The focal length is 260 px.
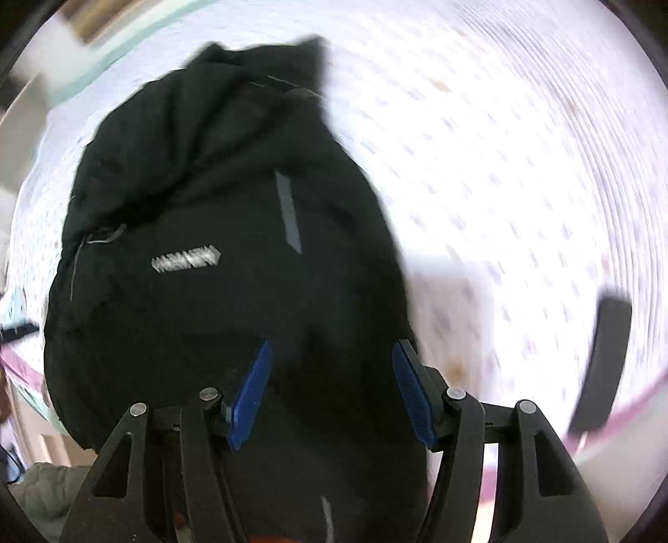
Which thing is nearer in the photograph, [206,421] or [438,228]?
[206,421]

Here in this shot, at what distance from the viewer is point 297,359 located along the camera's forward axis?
18.4cm

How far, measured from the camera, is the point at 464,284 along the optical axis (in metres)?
0.190

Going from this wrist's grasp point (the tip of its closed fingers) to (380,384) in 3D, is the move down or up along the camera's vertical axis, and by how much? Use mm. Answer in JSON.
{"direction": "down", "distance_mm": 41}

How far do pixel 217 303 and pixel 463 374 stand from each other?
0.207 m

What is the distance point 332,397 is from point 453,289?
0.412ft

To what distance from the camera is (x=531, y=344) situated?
0.168m

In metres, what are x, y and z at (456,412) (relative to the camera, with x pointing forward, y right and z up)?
(0.067, 0.039, -0.042)

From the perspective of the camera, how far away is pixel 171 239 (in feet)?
0.704

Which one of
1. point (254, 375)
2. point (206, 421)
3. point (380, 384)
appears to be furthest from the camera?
point (380, 384)

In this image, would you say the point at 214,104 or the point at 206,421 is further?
the point at 214,104

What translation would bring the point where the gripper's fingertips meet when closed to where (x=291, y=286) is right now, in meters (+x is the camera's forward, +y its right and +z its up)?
(0.065, -0.032, 0.032)

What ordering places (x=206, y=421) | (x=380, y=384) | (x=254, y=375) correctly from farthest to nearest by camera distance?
(x=380, y=384) > (x=254, y=375) > (x=206, y=421)

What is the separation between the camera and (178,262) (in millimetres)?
208

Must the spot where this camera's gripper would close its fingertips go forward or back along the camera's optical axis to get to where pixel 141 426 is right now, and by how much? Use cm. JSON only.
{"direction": "back", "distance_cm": 7.6}

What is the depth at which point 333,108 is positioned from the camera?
0.241 metres

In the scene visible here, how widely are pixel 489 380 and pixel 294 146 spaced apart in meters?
0.266

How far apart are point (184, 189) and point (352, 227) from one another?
0.586ft

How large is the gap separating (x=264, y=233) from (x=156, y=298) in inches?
4.96

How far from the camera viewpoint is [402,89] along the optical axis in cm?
23.1

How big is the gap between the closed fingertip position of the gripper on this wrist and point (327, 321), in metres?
0.059

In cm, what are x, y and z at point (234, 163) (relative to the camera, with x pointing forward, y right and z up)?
(21.8, -9.5, 11.2)

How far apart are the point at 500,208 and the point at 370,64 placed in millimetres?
245

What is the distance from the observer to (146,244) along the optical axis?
220 mm

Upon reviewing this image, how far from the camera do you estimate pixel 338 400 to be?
177 millimetres

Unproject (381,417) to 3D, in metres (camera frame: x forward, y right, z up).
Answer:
(0.171, 0.036, -0.103)
